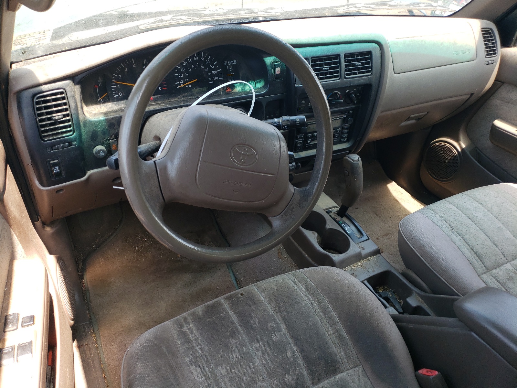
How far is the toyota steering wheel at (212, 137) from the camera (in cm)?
65.8
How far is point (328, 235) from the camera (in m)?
0.978
